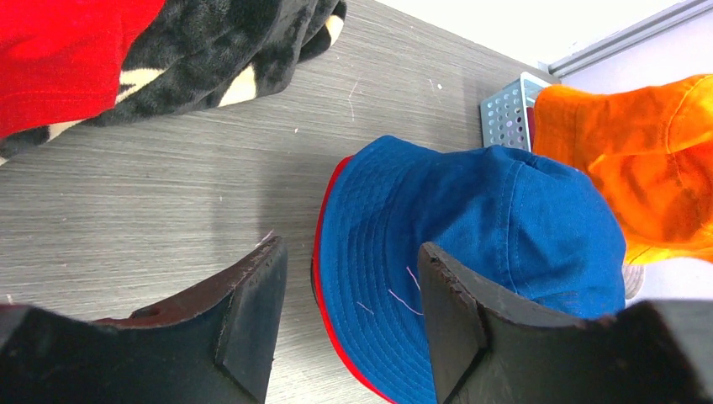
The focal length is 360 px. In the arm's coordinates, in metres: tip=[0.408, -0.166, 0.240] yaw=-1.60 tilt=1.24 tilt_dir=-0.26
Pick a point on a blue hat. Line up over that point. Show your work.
Blue hat: at (506, 206)
Where the gripper would land: (218, 283)
Error right in the image ≈ 0.100 m
Error up in the image ≈ 0.032 m
Image right, in the arm's axes = (cos(yaw), sin(yaw)) = (cos(-1.60), sin(-1.60)) = (-0.029, -1.000)
Image up, in the arm's axes = (-sin(yaw), cos(yaw)) = (1.000, -0.029)
Move = error right × image right + error up × image up = 0.100 × (-0.029, -1.000) + 0.032 × (1.000, -0.029) = (0.029, -0.101) m
Target = tip + move = (0.408, -0.166) + (0.029, -0.101) = (0.437, -0.267) m
Length of the move = √(0.029² + (-0.101)²) = 0.105 m
Lined up before moving (within 0.02 m)? 0.105 ≥ 0.02, so no
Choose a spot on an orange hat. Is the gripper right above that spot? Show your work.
Orange hat: at (632, 136)
Where the gripper would land: (218, 283)
Error right in the image ≈ 0.328 m
Error up in the image ≈ 0.142 m
Image right, in the arm's axes = (cos(yaw), sin(yaw)) = (cos(-1.60), sin(-1.60)) = (-0.029, -1.000)
Image up, in the arm's axes = (-sin(yaw), cos(yaw)) = (1.000, -0.029)
Move = error right × image right + error up × image up = 0.328 × (-0.029, -1.000) + 0.142 × (1.000, -0.029) = (0.132, -0.332) m
Target = tip + move = (0.408, -0.166) + (0.132, -0.332) = (0.540, -0.498) m
Length of the move = √(0.132² + (-0.332)²) = 0.357 m
Lined up (within 0.02 m)? 0.357 ≥ 0.02, so no
